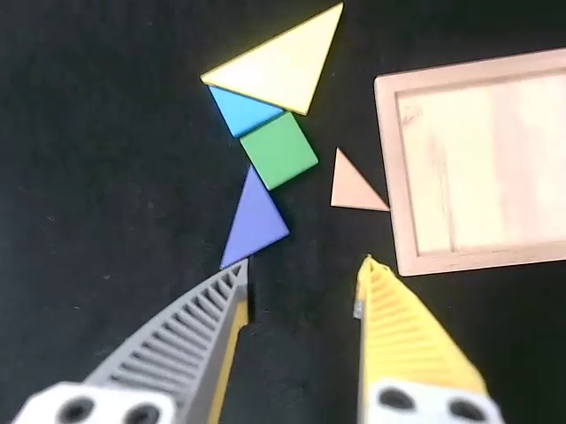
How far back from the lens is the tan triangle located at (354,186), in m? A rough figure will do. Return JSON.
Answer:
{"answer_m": 0.24}
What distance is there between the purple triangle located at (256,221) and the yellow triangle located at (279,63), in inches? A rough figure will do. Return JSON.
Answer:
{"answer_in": 4}
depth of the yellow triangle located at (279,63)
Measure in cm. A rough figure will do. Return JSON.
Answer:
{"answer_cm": 24}
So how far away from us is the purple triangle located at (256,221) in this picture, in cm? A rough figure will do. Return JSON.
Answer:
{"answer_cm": 24}
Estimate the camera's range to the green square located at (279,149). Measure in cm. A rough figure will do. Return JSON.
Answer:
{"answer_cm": 24}
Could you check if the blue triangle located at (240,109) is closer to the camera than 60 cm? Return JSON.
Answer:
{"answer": true}
